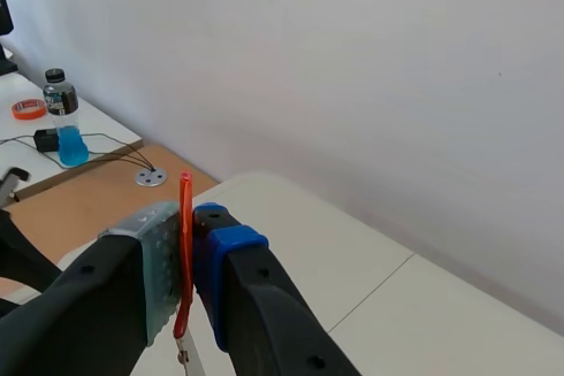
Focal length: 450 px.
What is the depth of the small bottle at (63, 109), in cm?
103.6
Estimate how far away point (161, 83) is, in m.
1.046
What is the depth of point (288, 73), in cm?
77.4
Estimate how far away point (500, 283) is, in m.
0.670
